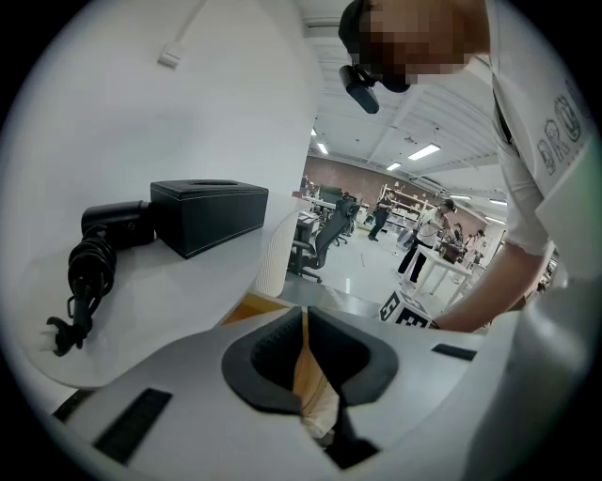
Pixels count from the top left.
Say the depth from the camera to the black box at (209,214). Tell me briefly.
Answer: The depth of the black box at (209,214) is 18 cm.
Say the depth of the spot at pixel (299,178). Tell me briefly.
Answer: The depth of the spot at pixel (299,178) is 206 cm.
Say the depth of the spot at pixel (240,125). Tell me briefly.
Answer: The depth of the spot at pixel (240,125) is 69 cm.
